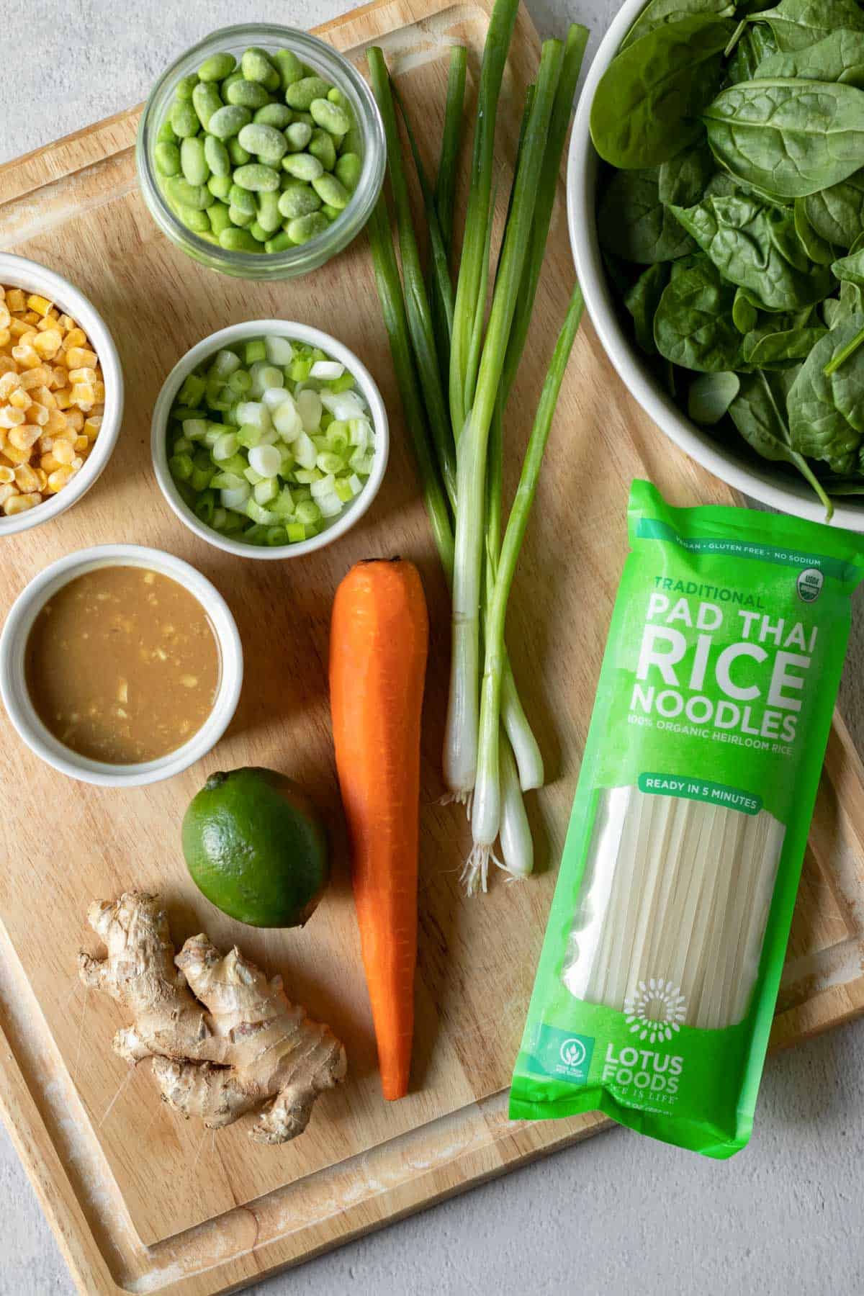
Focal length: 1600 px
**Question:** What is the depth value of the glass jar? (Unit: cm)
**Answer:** Approximately 60.4 cm

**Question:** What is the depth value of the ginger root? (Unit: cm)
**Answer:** Approximately 62.3 cm

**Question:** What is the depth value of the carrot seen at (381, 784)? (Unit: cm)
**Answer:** Approximately 62.6 cm

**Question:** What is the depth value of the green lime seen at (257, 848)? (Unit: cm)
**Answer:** Approximately 58.6 cm

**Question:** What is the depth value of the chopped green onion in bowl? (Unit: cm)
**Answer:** Approximately 60.8 cm

